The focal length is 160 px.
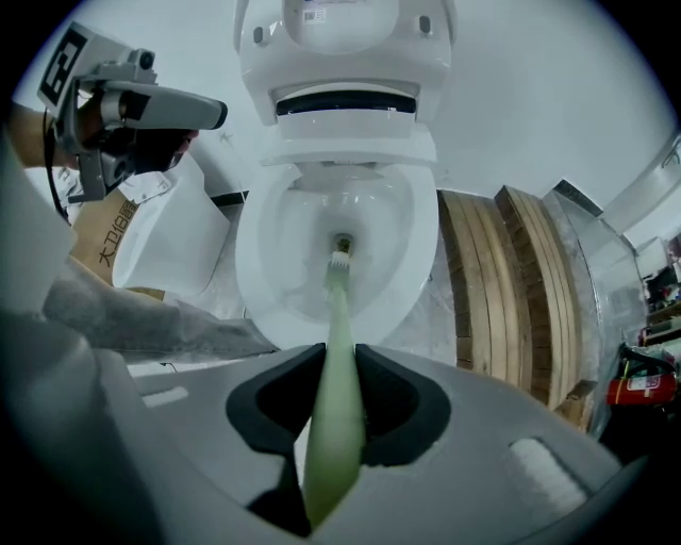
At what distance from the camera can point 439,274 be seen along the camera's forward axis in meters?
0.606

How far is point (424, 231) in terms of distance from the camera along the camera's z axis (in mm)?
240

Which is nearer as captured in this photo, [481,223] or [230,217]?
[481,223]

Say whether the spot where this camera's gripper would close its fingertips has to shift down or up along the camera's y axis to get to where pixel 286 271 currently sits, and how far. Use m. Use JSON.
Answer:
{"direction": "up", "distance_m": 0.046}

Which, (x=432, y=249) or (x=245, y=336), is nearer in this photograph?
(x=432, y=249)

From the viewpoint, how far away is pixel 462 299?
50.7 cm

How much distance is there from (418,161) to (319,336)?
1.255 feet

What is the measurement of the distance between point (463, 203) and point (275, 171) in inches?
30.81

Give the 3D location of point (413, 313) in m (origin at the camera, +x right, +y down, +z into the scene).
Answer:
(0.275, 0.168, 0.561)

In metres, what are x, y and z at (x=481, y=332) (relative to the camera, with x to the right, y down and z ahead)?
(0.482, 0.218, 0.423)

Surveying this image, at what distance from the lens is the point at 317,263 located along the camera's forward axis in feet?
1.404

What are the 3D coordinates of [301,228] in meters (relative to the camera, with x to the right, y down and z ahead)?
(-0.103, -0.109, 0.423)

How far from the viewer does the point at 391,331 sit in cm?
19.3

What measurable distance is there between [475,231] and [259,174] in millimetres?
802

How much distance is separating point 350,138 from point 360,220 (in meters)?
0.217

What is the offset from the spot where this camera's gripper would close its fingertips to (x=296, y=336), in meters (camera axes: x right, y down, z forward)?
(-0.051, 0.038, 0.095)

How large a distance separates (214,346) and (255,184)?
0.361 metres

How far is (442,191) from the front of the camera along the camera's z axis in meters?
0.648

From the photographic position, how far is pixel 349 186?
0.424 metres

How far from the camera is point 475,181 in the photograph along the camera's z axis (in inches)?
22.25

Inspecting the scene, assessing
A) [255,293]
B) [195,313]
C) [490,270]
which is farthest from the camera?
[490,270]

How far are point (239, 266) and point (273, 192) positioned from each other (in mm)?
178

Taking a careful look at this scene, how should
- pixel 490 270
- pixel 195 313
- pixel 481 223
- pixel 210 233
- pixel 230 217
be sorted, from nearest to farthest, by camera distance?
pixel 195 313
pixel 490 270
pixel 481 223
pixel 210 233
pixel 230 217

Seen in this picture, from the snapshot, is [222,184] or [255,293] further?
[222,184]

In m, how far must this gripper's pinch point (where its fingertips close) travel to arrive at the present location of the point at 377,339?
0.106

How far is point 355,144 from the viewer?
0.945 ft

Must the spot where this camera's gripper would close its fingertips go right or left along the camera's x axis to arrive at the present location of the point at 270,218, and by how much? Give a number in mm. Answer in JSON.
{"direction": "left", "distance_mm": 132}
